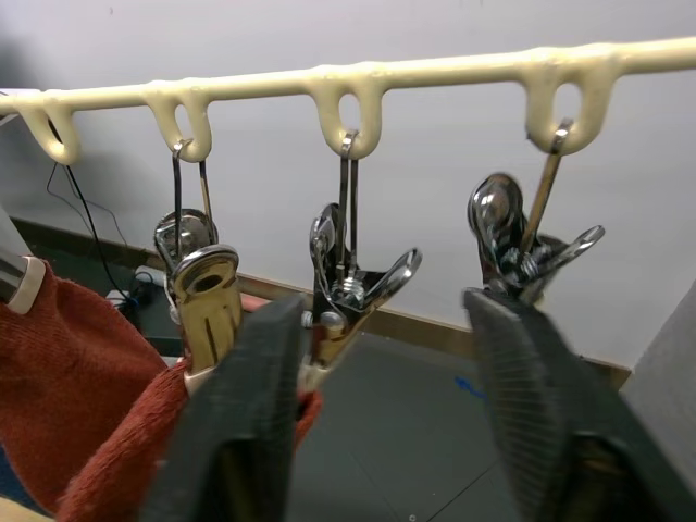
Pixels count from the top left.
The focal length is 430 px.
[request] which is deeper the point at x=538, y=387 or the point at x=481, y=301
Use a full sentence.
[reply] Between the point at x=538, y=387 and the point at x=481, y=301, the object deeper in the scene is the point at x=481, y=301.
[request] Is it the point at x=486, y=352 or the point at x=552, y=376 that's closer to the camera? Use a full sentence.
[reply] The point at x=486, y=352 and the point at x=552, y=376 differ in depth, and the closer of them is the point at x=552, y=376.
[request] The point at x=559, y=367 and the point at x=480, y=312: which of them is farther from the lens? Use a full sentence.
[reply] For the point at x=559, y=367 versus the point at x=480, y=312, the deeper object is the point at x=480, y=312.
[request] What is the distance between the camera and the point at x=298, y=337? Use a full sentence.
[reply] The estimated depth of the point at x=298, y=337 from the camera is 83 millimetres.
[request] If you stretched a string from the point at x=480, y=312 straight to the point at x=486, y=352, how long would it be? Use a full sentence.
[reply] Going straight from the point at x=480, y=312 to the point at x=486, y=352 covers 10 millimetres.
